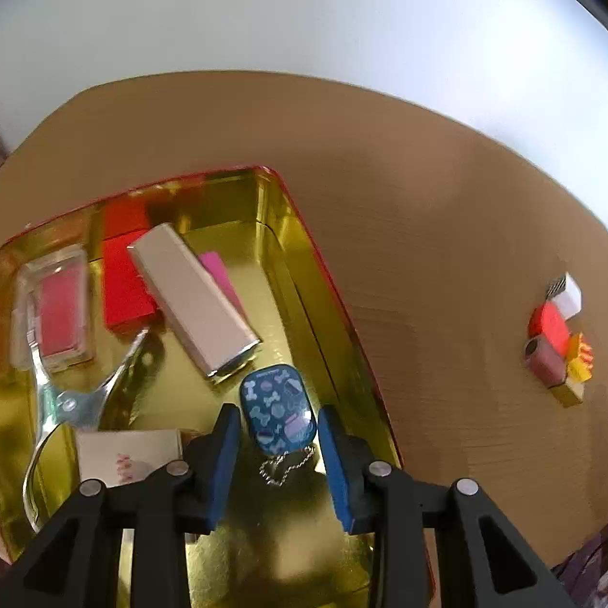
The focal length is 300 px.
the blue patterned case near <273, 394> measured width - 2.6 centimetres
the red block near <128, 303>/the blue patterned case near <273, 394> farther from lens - the red block
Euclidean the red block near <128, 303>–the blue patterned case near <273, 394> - 9.3 centimetres
